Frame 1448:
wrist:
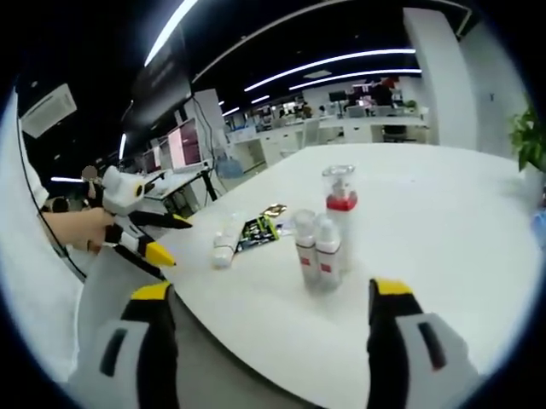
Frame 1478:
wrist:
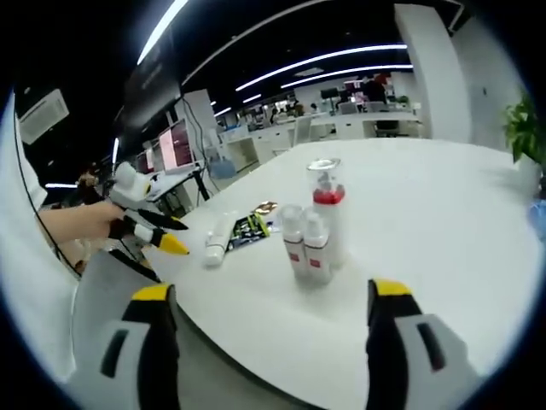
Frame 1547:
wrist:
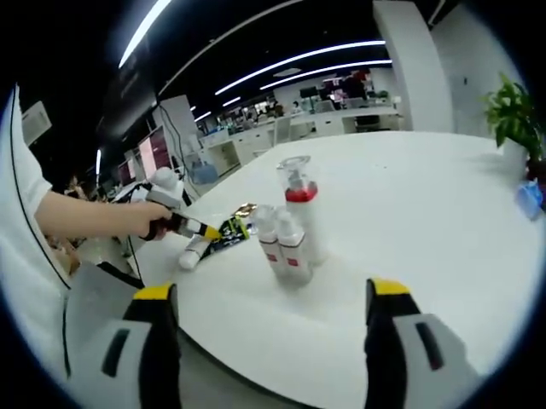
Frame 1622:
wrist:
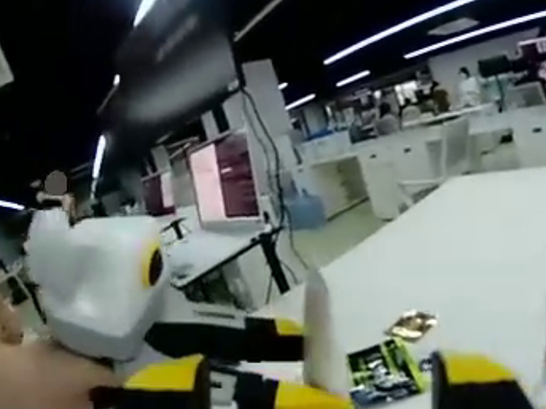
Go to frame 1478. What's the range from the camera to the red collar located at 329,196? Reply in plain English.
Maybe 21.3 centimeters.
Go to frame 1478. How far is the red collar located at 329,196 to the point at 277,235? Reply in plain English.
About 19.8 centimeters, straight-line.
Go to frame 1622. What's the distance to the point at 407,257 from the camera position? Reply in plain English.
Estimated at 65.6 centimeters.
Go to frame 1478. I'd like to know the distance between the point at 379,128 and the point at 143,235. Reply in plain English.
Approximately 344.3 centimeters.
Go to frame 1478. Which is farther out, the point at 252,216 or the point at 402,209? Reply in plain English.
The farther one is the point at 252,216.
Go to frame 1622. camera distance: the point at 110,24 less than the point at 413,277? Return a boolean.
False
